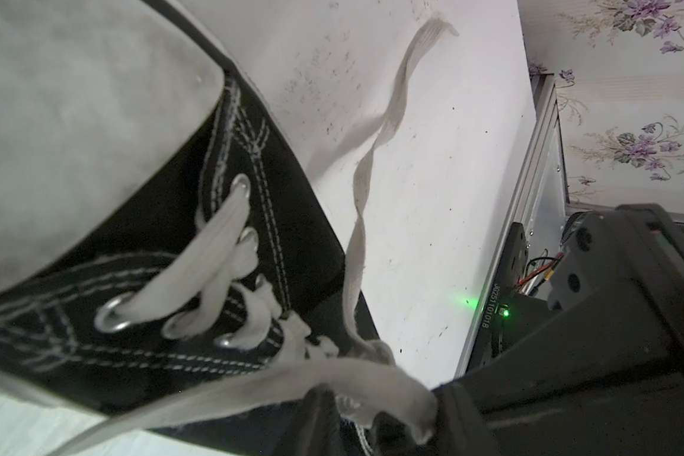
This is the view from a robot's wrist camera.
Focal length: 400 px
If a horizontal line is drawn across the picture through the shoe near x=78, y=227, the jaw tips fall below it.
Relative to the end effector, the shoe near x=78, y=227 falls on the left.
